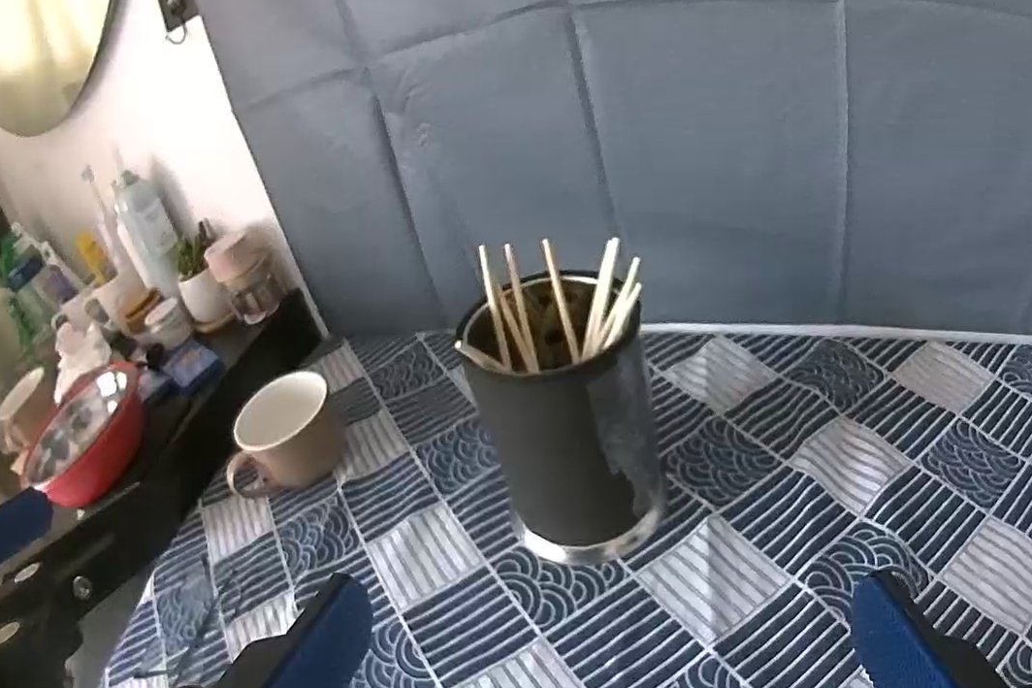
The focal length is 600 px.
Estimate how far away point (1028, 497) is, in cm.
37.5
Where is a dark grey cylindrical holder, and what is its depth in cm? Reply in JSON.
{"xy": [574, 442], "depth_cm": 33.7}
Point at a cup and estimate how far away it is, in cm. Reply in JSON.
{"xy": [289, 454], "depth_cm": 45.6}
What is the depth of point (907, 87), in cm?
37.1
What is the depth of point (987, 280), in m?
0.467
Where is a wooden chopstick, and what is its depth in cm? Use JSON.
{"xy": [553, 271], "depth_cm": 37.5}
